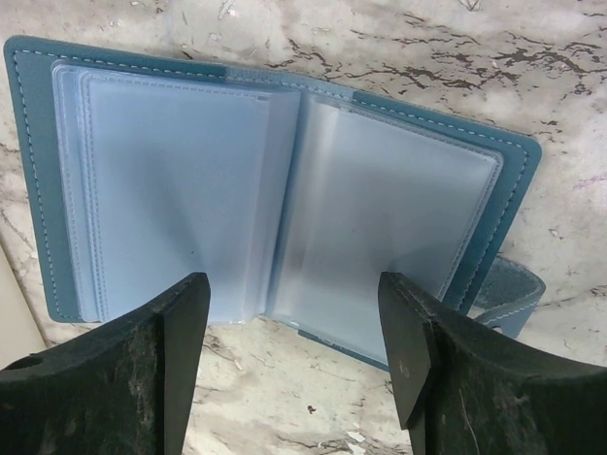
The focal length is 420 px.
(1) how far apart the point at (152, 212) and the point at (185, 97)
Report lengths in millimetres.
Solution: approx 41 millimetres
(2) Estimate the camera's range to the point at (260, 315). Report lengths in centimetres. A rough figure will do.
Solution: About 19 centimetres from the camera.
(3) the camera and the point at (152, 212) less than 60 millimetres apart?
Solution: No.
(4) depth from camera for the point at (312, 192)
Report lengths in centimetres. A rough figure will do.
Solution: It's roughly 15 centimetres from the lens.
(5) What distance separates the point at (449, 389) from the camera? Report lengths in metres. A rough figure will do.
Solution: 0.08 metres, roughly.
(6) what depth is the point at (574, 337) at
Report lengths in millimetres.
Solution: Looks like 143 millimetres.
